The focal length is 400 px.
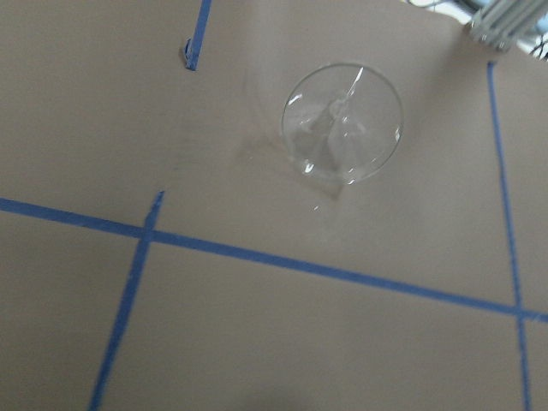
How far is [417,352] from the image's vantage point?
0.428 meters

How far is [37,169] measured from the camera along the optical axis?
0.306 metres

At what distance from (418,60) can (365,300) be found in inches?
14.20

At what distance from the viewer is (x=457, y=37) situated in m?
0.598

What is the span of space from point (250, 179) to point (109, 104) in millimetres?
144

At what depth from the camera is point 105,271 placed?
306mm

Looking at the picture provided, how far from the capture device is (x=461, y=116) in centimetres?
55.8

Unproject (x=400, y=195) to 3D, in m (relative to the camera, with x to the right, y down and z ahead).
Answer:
(0.153, -0.014, 0.483)

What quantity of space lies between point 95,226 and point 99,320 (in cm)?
7.2

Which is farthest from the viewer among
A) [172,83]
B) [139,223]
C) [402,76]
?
[402,76]

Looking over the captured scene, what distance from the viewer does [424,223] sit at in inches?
19.15

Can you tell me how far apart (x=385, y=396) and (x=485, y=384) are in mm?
145

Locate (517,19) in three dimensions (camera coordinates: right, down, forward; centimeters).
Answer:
(33.0, -25.5, 53.6)

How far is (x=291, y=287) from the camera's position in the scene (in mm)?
379

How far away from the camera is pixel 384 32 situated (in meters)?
0.564

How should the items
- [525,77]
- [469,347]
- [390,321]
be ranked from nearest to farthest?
[390,321], [469,347], [525,77]

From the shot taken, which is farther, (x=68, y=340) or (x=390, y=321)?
(x=390, y=321)

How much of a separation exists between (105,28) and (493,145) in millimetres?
517

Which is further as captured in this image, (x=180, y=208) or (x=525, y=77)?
(x=525, y=77)

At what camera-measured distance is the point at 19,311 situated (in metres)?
0.272

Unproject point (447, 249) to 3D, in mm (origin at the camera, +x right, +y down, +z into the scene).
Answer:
(213, 52, 489)

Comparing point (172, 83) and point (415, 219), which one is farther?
point (415, 219)

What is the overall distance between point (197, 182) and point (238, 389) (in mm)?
182
